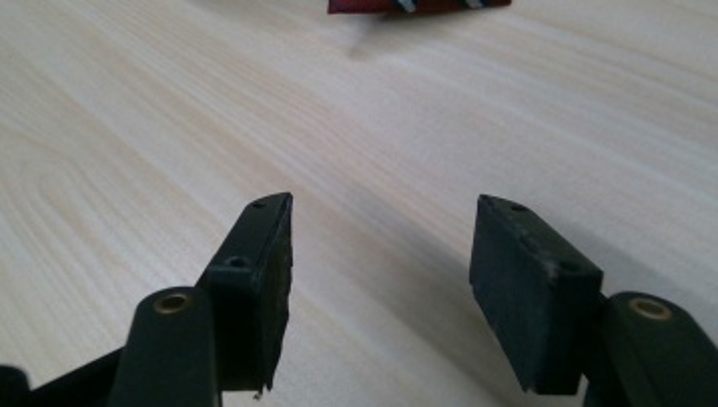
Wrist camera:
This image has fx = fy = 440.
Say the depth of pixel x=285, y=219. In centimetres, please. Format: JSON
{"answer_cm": 9.3}
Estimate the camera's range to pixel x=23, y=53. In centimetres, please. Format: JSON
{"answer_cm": 20.9}
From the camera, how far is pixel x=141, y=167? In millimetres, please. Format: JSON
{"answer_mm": 170}
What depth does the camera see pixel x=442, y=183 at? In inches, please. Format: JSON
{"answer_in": 5.5}
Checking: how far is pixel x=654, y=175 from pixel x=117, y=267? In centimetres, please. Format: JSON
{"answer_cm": 18.1}
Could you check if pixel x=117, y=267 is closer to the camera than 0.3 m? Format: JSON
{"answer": true}
